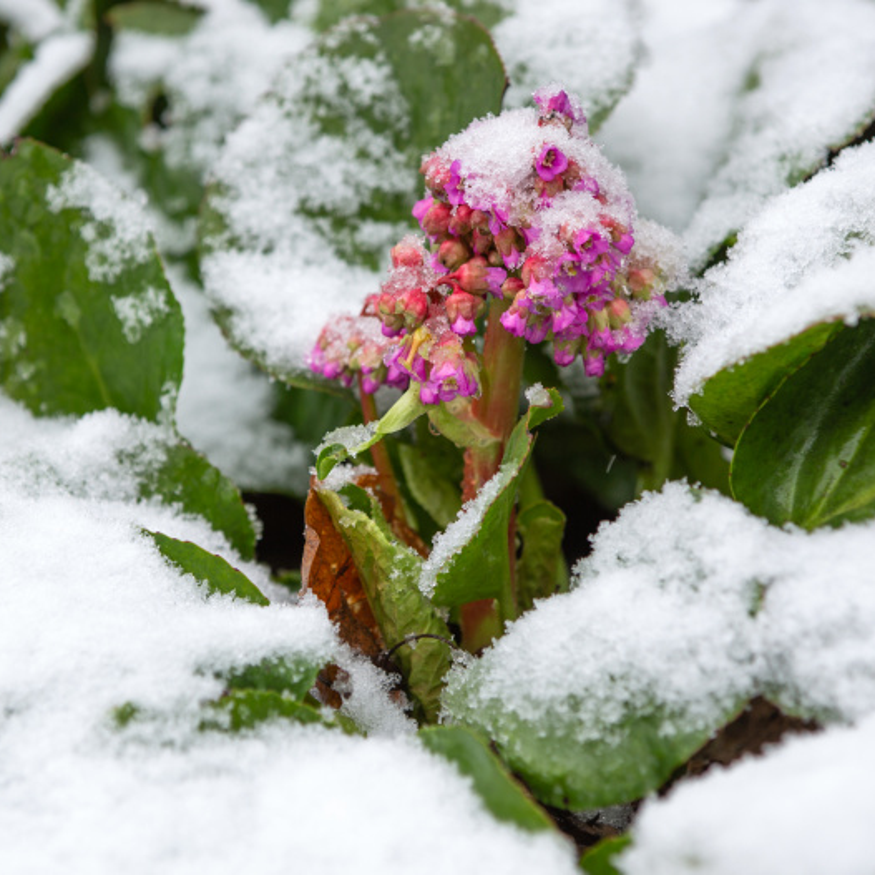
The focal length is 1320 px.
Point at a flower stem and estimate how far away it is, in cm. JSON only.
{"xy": [487, 465], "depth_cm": 30.8}
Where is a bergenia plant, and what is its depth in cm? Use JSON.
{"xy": [498, 299], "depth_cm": 29.0}
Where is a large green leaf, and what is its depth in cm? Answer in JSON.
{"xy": [22, 332], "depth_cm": 36.4}
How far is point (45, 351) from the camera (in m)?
0.364
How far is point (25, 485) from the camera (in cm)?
33.0
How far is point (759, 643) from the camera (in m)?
0.256
